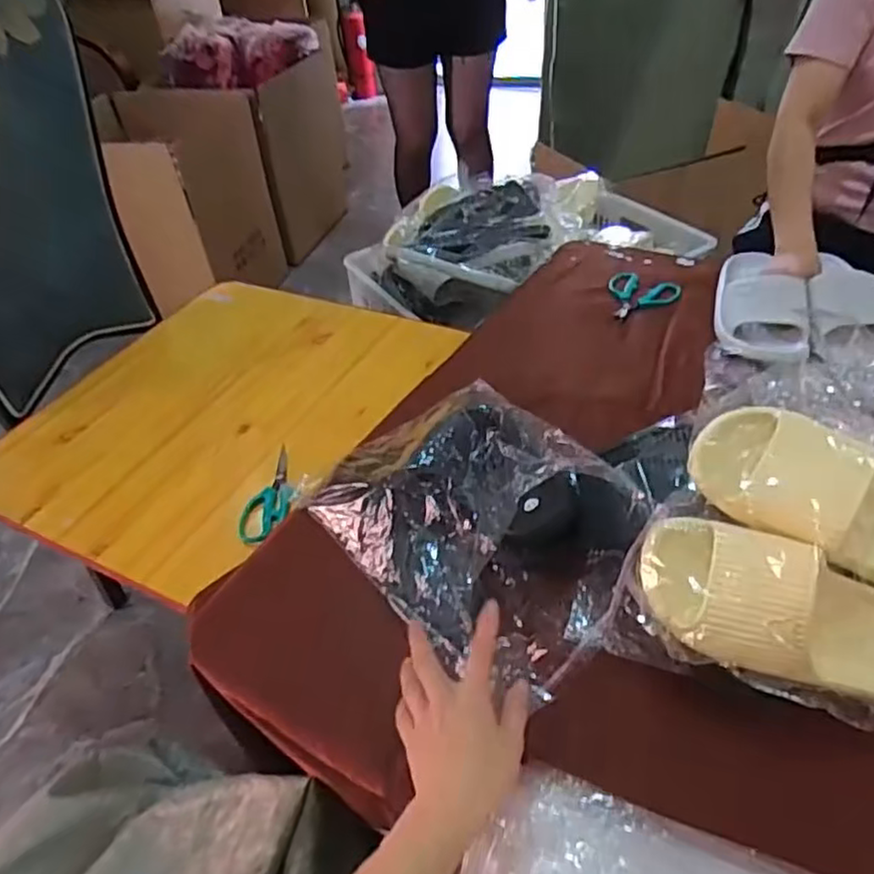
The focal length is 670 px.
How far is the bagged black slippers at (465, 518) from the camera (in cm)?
66.7
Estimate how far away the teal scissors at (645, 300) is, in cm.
105.0
